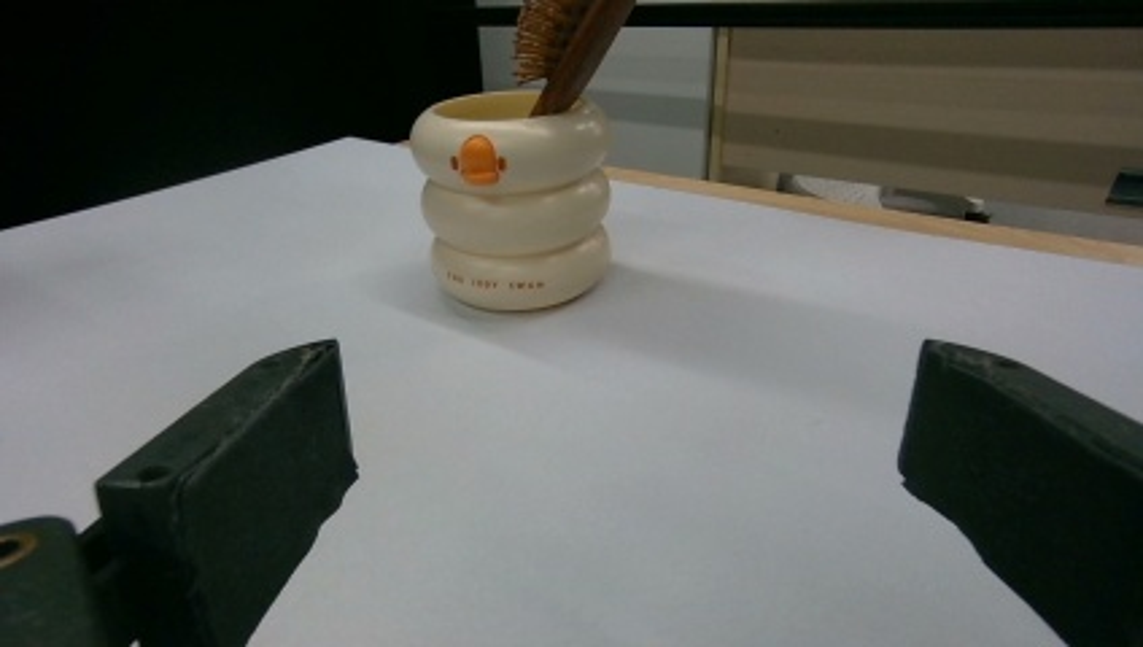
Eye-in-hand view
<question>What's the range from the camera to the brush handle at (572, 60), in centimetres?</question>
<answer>Measured from the camera, the brush handle at (572, 60) is 25.9 cm away.</answer>
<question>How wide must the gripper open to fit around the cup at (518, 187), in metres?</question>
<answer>A grasp on the cup at (518, 187) requires a jaw opening of about 0.096 m.</answer>
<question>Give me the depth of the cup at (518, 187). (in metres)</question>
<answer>Relative to the camera, the cup at (518, 187) sits at a depth of 0.274 m.</answer>
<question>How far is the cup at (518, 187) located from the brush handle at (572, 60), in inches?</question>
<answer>The actual distance between the cup at (518, 187) and the brush handle at (572, 60) is close to 2.4 in.</answer>
